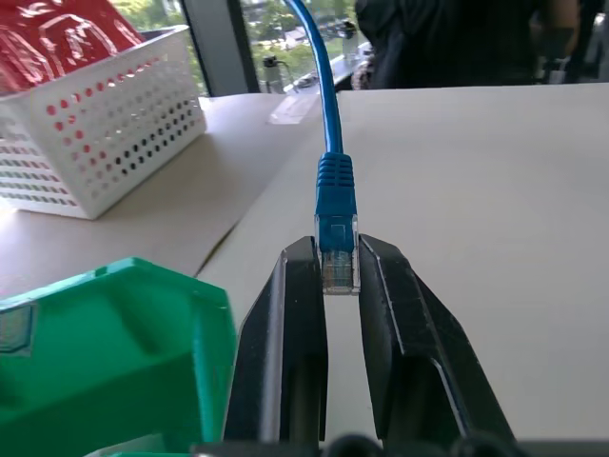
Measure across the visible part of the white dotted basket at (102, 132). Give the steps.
Real size ≈ 12.8 cm
Endpoints: (77, 70), (126, 192)
Size in pixels = √((126 − 77)² + (192 − 70)²) = 131 px
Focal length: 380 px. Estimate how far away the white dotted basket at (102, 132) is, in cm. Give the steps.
Distance = focal length × real size ÷ size in pixels = 380 × 12.8 ÷ 131 = 37.1 cm
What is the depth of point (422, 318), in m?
0.066
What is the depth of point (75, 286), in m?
0.185
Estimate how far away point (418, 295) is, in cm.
7.0
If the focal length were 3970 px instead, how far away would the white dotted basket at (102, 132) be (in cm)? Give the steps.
Distance = focal length × real size ÷ size in pixels = 3970 × 12.8 ÷ 131 = 387.9 cm
